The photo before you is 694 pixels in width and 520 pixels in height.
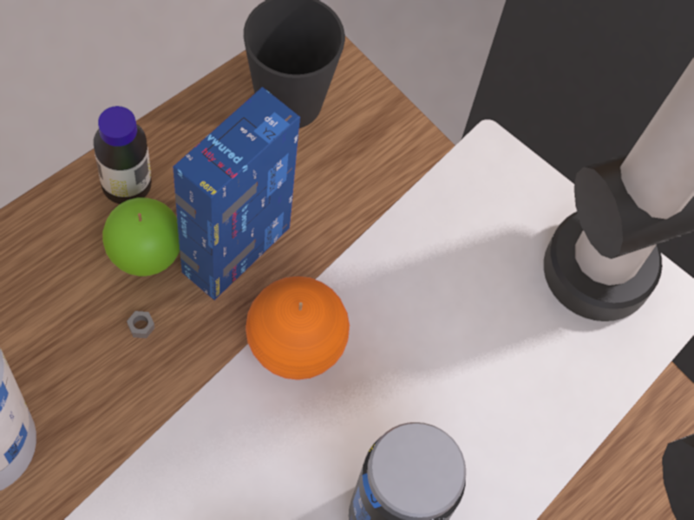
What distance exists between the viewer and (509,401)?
1.026 m

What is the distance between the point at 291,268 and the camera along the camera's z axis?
106.2 cm

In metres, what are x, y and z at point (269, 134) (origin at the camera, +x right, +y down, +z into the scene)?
(-0.057, -0.091, 0.906)

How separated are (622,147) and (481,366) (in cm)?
60.3

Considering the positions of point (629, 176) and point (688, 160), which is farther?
point (629, 176)

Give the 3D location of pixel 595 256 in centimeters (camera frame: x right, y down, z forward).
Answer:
(20.2, -0.3, 101.4)

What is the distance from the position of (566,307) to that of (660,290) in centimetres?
8.9

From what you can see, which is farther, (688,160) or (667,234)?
(667,234)

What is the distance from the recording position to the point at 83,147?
1975 mm

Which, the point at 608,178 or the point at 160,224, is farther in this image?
the point at 160,224

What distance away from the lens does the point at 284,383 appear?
1016 mm

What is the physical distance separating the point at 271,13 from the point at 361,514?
0.437 m

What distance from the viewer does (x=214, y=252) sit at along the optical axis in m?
0.963

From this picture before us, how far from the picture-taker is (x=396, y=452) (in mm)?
853

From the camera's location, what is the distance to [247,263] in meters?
1.047

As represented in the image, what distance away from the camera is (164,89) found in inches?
80.09

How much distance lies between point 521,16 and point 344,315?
69.9cm
